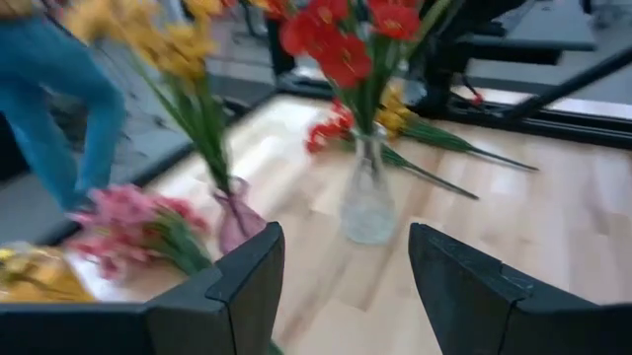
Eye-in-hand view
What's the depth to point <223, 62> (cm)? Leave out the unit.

359.6

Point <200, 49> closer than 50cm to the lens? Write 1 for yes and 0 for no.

1

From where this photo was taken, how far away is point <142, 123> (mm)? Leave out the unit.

2578

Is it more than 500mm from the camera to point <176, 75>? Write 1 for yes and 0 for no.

0

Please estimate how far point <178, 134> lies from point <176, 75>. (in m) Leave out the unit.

2.363

